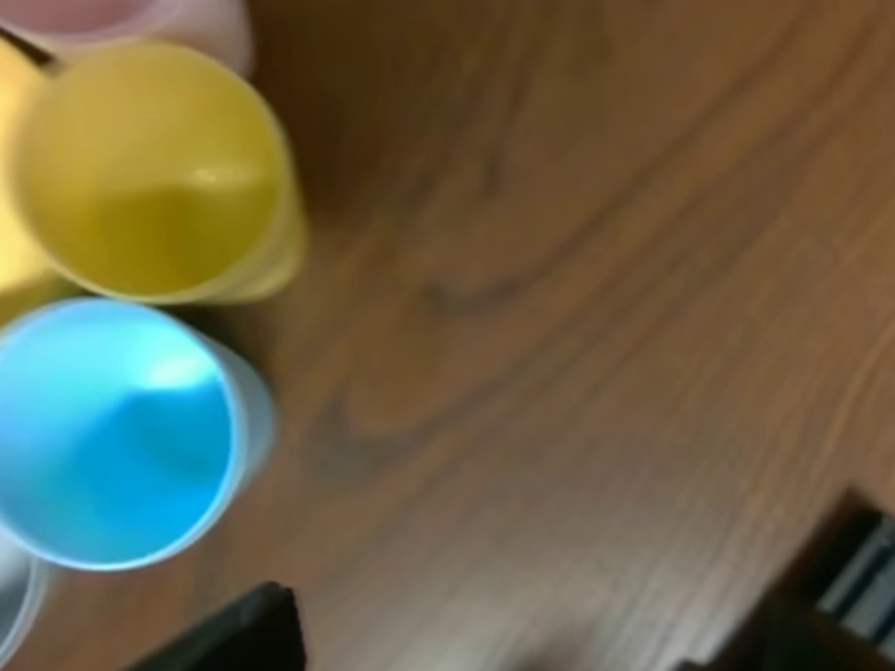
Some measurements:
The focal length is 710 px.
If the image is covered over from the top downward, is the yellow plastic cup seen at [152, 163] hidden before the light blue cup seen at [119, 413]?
yes
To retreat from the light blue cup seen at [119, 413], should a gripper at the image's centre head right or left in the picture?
right
